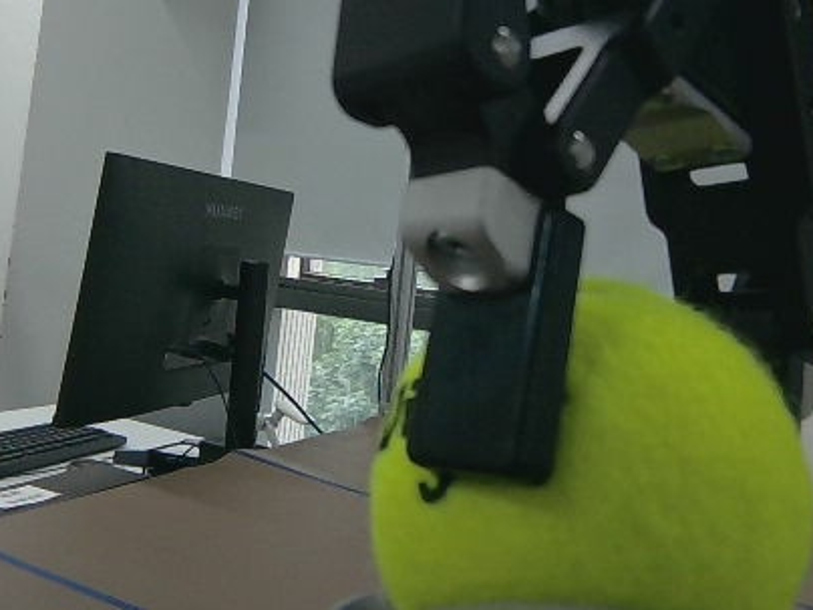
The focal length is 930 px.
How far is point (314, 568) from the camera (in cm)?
78.8
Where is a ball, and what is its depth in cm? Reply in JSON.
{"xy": [657, 560], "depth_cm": 11.8}
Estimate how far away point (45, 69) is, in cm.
243.0
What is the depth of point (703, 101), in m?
0.17
